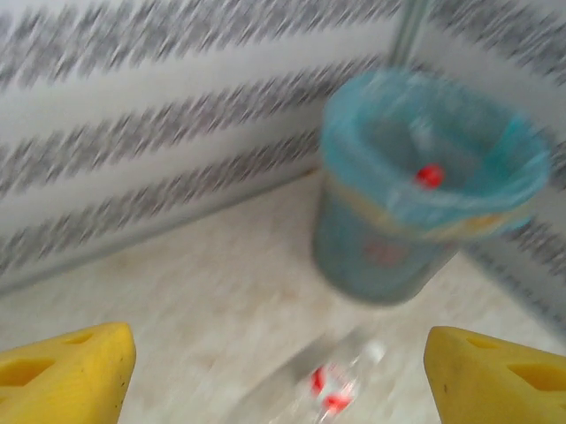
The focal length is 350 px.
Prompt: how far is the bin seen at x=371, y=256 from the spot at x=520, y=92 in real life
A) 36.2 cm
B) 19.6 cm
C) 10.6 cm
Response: A) 36.2 cm

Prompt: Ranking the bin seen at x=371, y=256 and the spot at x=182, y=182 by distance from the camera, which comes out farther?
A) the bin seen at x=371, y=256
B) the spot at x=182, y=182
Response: B) the spot at x=182, y=182

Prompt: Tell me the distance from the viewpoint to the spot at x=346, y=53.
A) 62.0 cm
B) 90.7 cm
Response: A) 62.0 cm

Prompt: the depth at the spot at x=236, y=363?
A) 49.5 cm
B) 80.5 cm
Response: A) 49.5 cm

